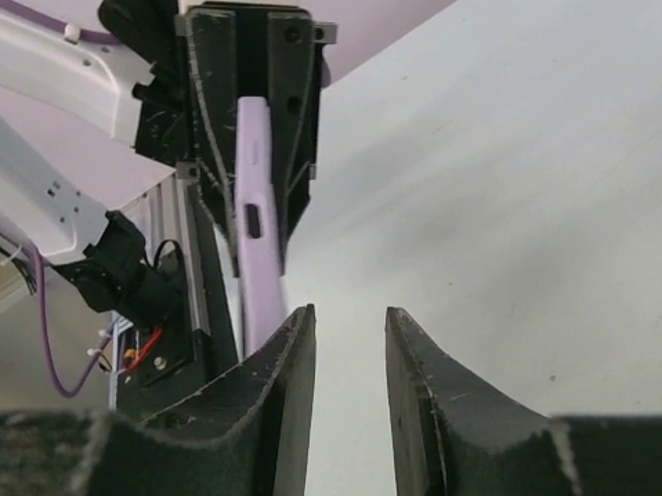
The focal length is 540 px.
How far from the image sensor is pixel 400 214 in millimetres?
566

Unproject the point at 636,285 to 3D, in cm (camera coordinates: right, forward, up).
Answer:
(22.6, 38.8, -2.8)

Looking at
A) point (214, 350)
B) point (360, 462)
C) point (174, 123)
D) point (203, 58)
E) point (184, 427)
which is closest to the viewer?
point (184, 427)

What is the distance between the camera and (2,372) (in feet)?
2.59

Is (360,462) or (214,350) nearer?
(360,462)

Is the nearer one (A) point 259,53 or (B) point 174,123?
(A) point 259,53

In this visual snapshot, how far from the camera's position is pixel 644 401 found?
13.31 inches

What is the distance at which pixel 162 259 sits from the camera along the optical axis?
728 millimetres

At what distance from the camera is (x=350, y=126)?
0.72 meters

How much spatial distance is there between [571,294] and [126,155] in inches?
27.41

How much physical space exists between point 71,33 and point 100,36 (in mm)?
19

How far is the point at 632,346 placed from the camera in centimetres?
36.3

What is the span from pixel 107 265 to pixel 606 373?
46.1 centimetres

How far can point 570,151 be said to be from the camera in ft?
1.64

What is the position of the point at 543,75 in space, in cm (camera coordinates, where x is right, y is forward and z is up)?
(23.5, 58.6, 19.1)

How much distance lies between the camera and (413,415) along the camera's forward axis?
0.08 meters

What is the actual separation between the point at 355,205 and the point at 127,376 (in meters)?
0.32

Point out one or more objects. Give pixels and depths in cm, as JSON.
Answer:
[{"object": "lavender case", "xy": [259, 223], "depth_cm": 21.9}]
